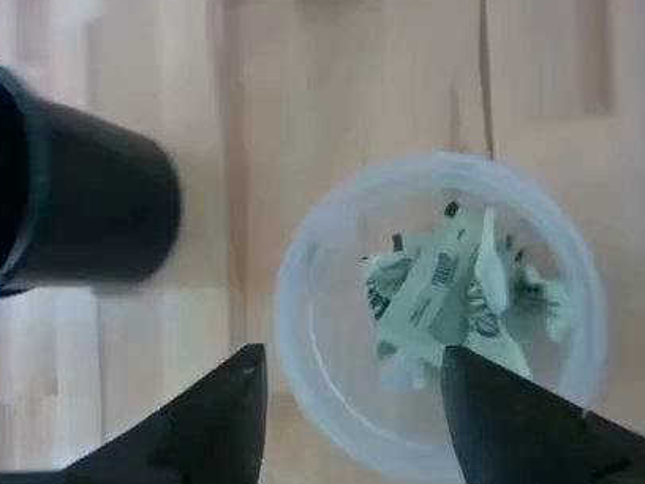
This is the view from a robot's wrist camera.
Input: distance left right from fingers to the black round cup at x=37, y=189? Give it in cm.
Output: left 11.5
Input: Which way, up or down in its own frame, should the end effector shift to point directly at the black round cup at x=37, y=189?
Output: up
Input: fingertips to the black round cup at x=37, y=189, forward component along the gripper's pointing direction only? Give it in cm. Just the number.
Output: 9.9
